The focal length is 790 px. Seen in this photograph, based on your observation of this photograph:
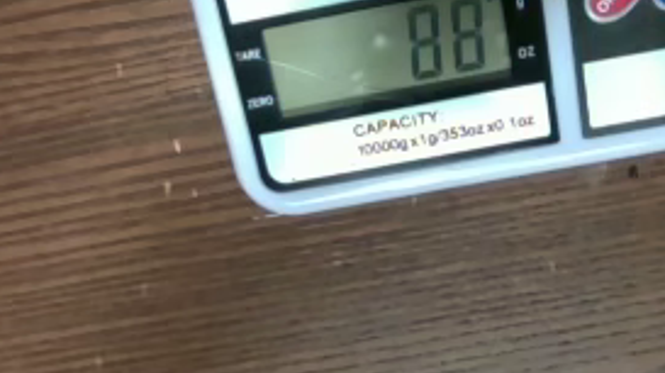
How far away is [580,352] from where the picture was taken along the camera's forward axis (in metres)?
0.198

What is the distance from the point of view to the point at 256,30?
0.573ft

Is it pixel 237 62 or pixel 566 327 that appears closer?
pixel 237 62

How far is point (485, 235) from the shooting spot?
19.6 centimetres

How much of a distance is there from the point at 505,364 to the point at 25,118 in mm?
136

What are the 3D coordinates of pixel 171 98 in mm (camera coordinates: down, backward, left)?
(-21, -199, 39)

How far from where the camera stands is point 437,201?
0.644 ft

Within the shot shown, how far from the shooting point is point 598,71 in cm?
17.1

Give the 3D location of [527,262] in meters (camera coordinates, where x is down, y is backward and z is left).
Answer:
(0.019, -0.196, -0.050)

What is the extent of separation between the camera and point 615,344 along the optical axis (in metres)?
0.197

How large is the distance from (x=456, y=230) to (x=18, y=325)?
11.7 centimetres

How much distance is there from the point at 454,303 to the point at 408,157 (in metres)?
0.044

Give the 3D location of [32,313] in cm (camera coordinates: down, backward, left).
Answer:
(3.3, -21.2, 7.7)

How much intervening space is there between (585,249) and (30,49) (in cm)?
14.5

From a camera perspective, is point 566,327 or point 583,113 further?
point 566,327

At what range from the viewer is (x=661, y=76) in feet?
0.558

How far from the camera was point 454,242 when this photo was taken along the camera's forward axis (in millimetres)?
197

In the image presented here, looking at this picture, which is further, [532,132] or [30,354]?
[30,354]

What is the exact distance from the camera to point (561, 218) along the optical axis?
0.635ft

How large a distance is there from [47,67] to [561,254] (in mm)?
135

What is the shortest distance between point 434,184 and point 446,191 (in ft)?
0.049
